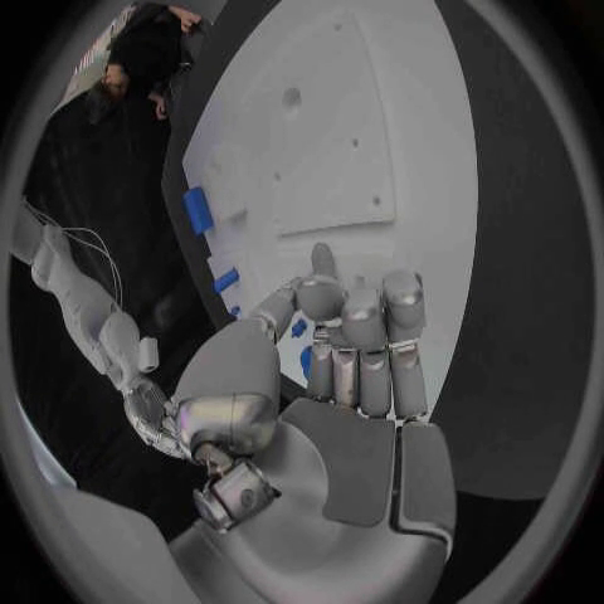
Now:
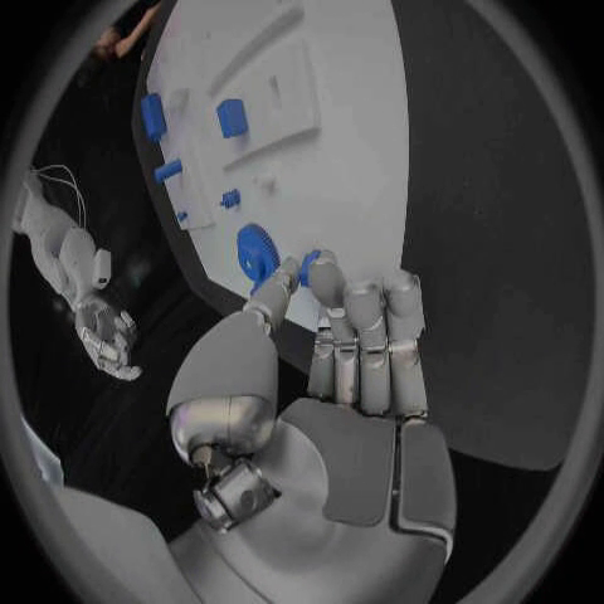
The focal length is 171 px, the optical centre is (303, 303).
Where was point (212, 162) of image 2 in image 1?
[276, 288]
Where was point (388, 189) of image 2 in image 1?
[436, 365]
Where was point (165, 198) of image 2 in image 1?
[204, 271]
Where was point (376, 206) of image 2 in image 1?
[426, 372]
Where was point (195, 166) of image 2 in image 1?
[254, 281]
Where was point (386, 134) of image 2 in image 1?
[443, 337]
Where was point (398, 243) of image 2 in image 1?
[436, 391]
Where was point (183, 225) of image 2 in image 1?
[230, 311]
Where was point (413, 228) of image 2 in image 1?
[447, 382]
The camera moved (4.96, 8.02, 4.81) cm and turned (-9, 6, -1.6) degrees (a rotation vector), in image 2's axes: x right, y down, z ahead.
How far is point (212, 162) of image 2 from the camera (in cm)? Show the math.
Match in image 1: (276, 288)
Lens distortion: too large to triangulate
Estimated depth: about 15.3 cm
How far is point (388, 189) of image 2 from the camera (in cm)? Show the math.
Match in image 1: (436, 365)
Lens distortion: too large to triangulate
Estimated depth: about 8.5 cm
